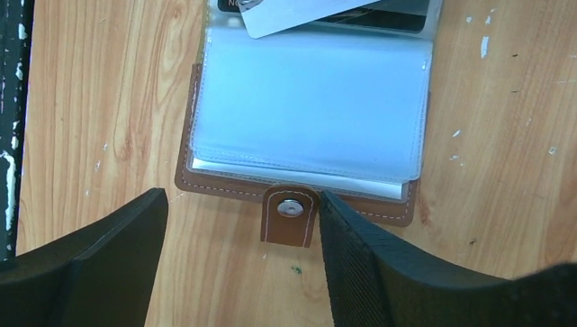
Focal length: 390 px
For this photo, is the surface at (371, 295) or the surface at (182, 57) closer to the camera?

The surface at (371, 295).

For this photo, is the surface at (12, 307) or the surface at (254, 113) closer to the camera?

The surface at (12, 307).

For this photo, is the surface at (274, 277) or the surface at (145, 231) closer to the camera?

The surface at (145, 231).

how far away is the surface at (566, 194) from the camera in this shot
I need it in mm.

181mm.

Judging from the image, how far is the surface at (182, 57) from the surface at (274, 277) in mm?

118mm.

Between the surface at (371, 295) and the surface at (566, 194), what's the distance in mm?

146mm.

